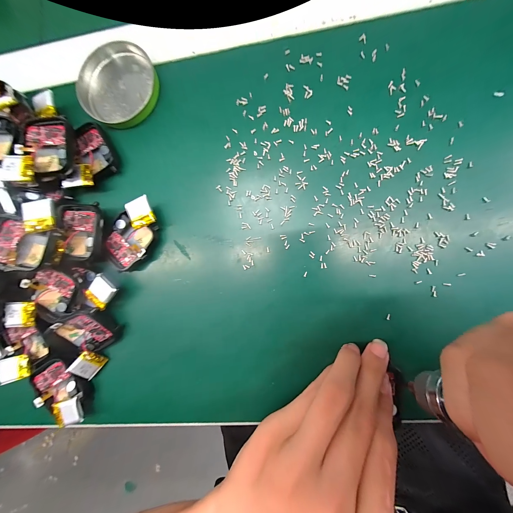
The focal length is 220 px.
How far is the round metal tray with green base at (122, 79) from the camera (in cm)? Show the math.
Endpoints: (117, 41), (117, 129)
Real size: about 7.3 cm
Size in pixels = 129 - 41 = 88 px
Depth = focal length * real size / size in pixels = 220 * 7.3 / 88 = 18.2 cm
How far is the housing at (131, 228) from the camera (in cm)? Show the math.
Endpoints: (148, 199), (114, 265)
Real size: about 5.9 cm
Size in pixels = sqrt((148 - 114)^2 + (265 - 199)^2) = 74 px
Depth = focal length * real size / size in pixels = 220 * 5.9 / 74 = 17.5 cm
